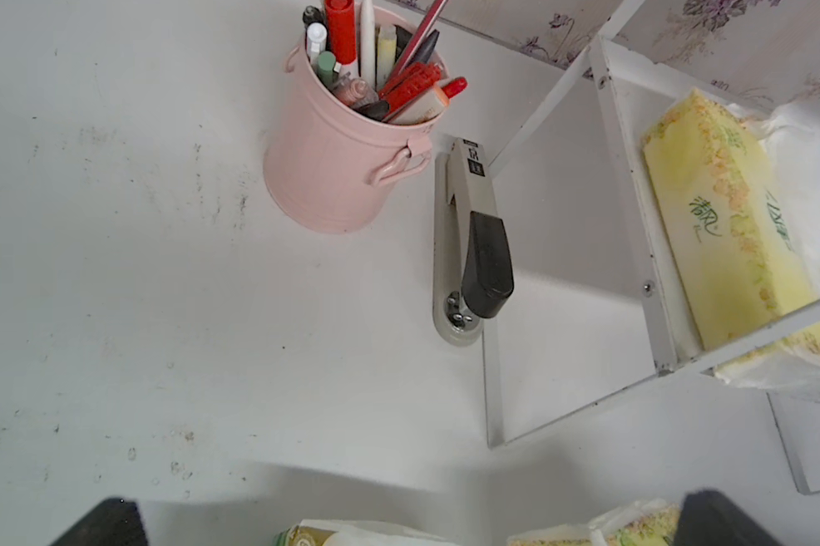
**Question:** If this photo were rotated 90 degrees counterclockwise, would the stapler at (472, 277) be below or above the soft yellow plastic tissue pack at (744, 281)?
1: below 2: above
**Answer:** 1

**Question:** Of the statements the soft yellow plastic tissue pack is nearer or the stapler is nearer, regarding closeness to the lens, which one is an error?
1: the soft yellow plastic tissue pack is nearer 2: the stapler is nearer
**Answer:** 2

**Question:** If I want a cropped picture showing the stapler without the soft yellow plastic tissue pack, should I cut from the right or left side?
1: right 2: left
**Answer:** 1

